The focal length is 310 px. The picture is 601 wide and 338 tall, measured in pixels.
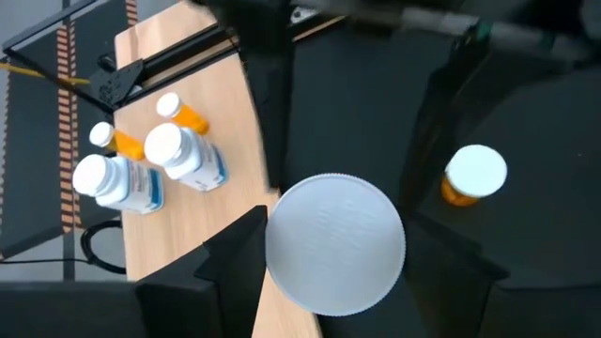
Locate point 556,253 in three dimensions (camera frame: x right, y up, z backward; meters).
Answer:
(0.233, -0.075, -0.277)

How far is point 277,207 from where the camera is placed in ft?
0.320

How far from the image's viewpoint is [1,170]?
1768 millimetres

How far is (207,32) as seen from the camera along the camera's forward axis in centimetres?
45.3

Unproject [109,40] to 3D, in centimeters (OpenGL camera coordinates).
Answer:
(-118.9, 80.7, -184.9)

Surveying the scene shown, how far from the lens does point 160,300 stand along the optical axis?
0.136ft

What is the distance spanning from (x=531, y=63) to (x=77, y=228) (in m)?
1.871

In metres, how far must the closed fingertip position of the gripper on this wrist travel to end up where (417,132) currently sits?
0.066

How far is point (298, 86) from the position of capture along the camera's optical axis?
0.404 metres

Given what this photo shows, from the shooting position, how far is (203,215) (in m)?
0.333

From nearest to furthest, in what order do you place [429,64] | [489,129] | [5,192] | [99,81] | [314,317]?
[314,317], [489,129], [429,64], [99,81], [5,192]

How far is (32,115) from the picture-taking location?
1841 millimetres

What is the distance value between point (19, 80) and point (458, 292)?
276.8cm

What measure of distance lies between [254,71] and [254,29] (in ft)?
0.050

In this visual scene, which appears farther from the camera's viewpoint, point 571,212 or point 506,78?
point 571,212

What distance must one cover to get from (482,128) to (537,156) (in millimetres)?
58

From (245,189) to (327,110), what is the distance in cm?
14.3

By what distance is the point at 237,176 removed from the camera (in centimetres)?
33.6

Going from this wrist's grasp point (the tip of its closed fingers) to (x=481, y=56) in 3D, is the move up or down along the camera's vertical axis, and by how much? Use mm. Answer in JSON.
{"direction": "up", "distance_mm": 59}

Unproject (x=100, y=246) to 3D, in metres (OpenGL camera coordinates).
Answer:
(-0.950, -0.348, -1.409)

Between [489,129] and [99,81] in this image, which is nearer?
[489,129]

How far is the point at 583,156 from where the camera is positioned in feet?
0.961

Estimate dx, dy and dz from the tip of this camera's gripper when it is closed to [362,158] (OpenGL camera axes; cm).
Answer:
(5.8, 3.5, -24.3)

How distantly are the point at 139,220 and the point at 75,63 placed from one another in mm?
2076

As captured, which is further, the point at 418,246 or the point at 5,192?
the point at 5,192

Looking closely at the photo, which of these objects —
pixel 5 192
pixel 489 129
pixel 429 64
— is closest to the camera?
pixel 489 129

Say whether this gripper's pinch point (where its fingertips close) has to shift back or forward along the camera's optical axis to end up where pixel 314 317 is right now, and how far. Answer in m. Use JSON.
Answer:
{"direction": "forward", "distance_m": 0.164}
